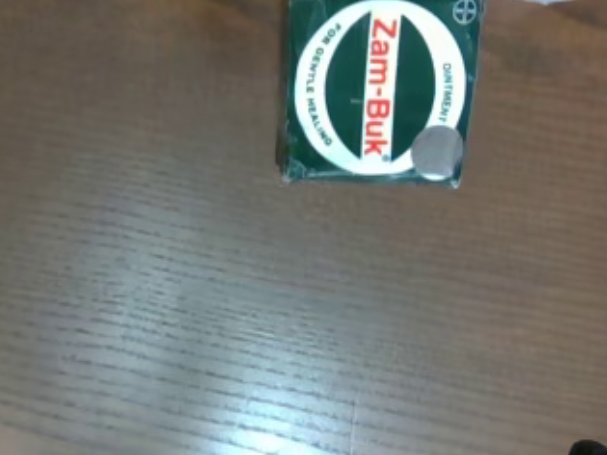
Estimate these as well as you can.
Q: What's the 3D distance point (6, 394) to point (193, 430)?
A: ~3.2in.
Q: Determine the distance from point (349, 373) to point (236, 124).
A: ~4.3in.
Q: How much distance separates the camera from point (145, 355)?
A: ~9.9in.
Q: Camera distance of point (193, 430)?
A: ~10.3in.
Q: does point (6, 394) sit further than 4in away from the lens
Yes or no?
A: Yes.
